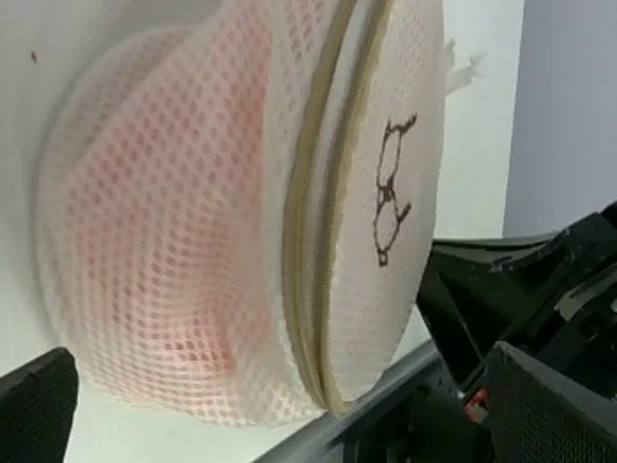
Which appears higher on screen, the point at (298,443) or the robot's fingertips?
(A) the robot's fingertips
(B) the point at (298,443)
A
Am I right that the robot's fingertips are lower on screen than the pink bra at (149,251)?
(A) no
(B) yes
B
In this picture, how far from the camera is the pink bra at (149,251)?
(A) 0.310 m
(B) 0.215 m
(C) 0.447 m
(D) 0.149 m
B
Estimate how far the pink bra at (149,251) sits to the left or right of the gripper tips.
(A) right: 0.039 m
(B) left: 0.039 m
B
